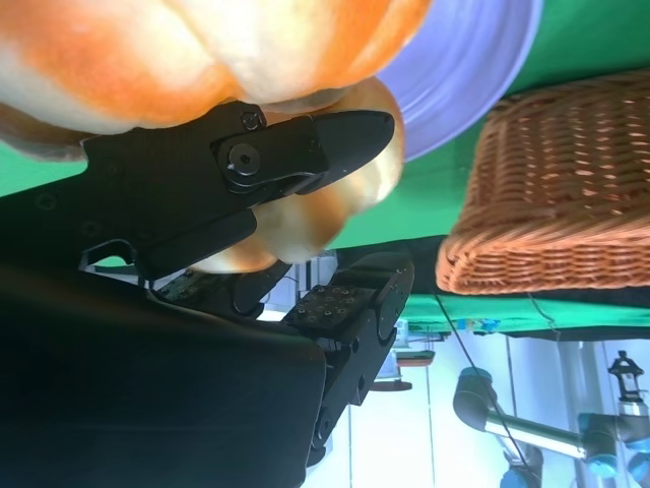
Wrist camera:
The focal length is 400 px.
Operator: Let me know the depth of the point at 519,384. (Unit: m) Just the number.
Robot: 1.691
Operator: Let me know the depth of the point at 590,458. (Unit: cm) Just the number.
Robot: 111.8
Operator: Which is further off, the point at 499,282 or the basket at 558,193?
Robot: point at 499,282
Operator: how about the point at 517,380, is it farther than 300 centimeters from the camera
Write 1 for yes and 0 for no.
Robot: 0
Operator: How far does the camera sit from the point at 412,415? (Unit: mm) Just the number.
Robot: 1836
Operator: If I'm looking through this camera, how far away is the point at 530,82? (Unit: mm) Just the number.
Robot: 193
